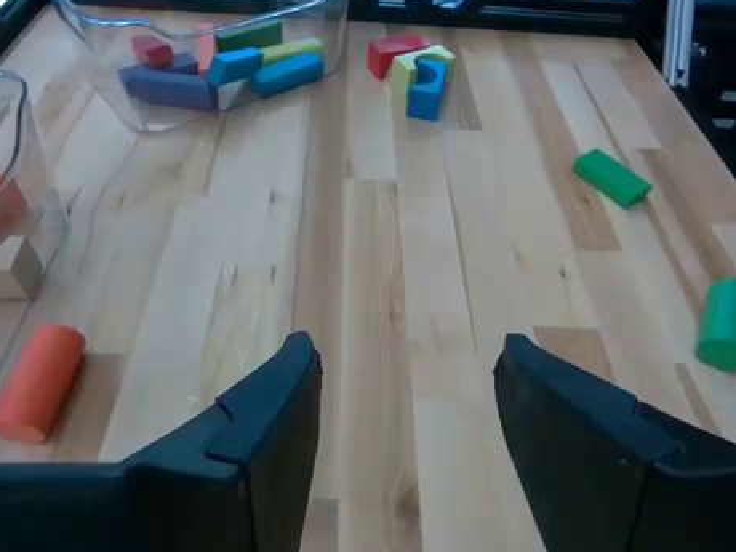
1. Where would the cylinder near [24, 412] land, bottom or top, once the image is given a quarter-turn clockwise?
top
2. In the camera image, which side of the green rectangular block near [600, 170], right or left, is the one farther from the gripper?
right
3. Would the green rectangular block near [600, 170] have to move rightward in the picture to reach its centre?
no
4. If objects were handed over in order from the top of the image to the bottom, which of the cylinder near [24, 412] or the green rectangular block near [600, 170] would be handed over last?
the cylinder
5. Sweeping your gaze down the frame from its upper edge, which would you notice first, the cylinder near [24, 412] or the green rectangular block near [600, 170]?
the green rectangular block
